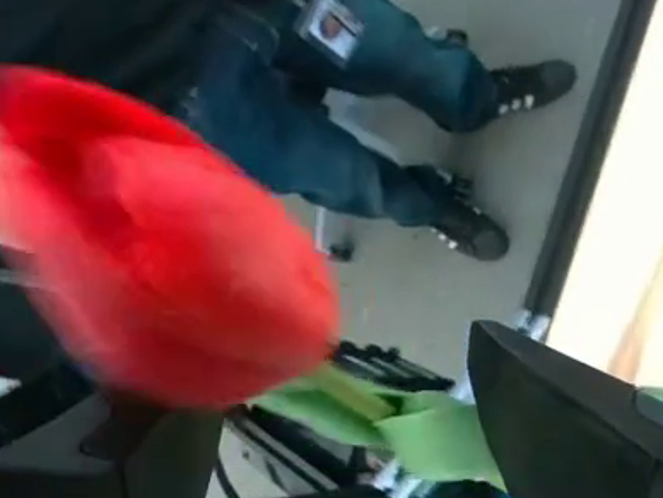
Operator: The gripper should point straight at the red flower at (149, 260). How far must it move in each in-plane direction?
A: left: 3.3 cm and down: 2.7 cm
B: right: 3.3 cm and down: 2.7 cm
C: left: 3.3 cm and up: 2.7 cm
D: right: 3.3 cm and up: 2.7 cm
Robot: C
Operator: What's the z-distance of the red flower at (149, 260) from the camera?
A: 12.2 cm
B: 18.6 cm
C: 28.4 cm
D: 8.0 cm
Robot: D
